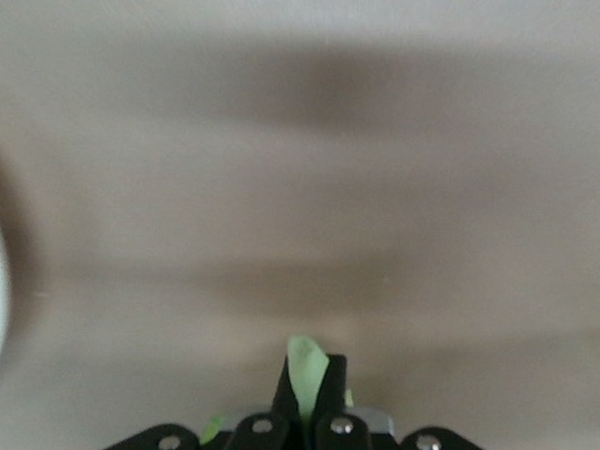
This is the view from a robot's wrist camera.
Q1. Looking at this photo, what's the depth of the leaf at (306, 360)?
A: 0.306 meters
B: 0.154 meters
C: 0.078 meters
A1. B

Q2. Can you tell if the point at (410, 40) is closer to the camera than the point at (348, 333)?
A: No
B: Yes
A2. B

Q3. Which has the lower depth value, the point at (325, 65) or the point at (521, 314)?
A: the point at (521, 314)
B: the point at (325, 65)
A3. B

